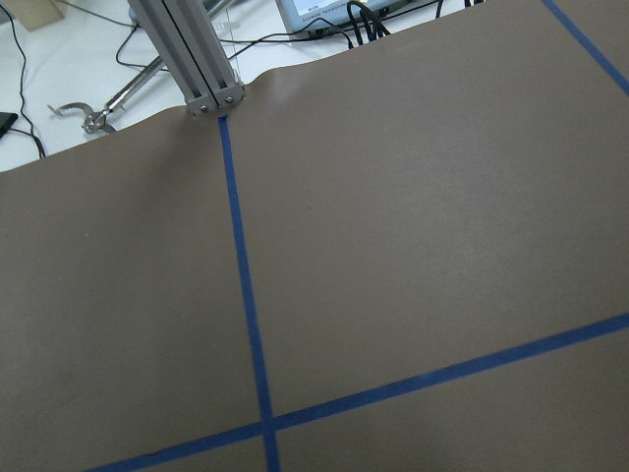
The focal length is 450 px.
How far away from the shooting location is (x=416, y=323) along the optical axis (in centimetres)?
36.4

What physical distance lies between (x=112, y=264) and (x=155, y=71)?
0.440m

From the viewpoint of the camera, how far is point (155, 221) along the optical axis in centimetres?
48.6

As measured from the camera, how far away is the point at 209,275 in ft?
1.423

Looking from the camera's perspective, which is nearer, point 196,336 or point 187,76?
point 196,336

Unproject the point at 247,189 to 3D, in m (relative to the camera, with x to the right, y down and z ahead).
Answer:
(-0.071, -0.048, 0.479)

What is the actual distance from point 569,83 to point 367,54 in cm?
22.2

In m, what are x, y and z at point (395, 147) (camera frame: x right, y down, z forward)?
(0.082, -0.089, 0.461)

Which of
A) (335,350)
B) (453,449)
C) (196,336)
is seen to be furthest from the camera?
(196,336)

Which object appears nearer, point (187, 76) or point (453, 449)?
point (453, 449)

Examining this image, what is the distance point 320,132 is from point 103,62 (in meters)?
0.603

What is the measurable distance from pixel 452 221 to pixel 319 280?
129 mm

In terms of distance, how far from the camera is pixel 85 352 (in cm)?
42.2

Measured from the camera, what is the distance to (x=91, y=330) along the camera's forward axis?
1.420ft

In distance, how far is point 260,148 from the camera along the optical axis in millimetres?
504

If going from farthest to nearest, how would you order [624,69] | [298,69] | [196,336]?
1. [298,69]
2. [624,69]
3. [196,336]

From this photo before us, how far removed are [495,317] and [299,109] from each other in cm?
31.1

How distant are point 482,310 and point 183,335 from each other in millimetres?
256

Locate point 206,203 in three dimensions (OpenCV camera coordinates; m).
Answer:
(-0.114, -0.033, 0.481)

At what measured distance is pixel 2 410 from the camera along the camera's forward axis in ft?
1.347

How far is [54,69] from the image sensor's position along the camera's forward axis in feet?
2.972

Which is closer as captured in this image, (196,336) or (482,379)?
(482,379)

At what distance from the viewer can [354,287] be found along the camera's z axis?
1.286 ft
